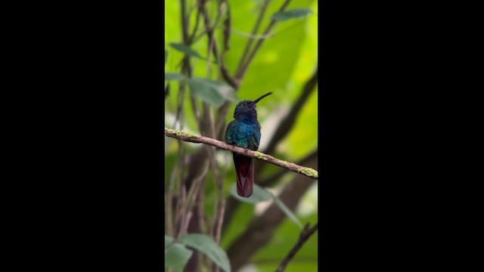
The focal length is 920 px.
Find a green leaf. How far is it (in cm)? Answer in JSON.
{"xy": [264, 197], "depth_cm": 84.4}
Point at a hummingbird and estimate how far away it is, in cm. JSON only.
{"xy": [244, 140], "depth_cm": 83.5}
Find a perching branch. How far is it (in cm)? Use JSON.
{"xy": [240, 152], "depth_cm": 82.9}
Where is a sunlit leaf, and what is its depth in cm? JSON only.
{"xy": [210, 91], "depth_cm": 86.0}
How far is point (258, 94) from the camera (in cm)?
90.4
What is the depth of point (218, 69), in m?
0.909
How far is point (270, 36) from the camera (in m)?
0.938
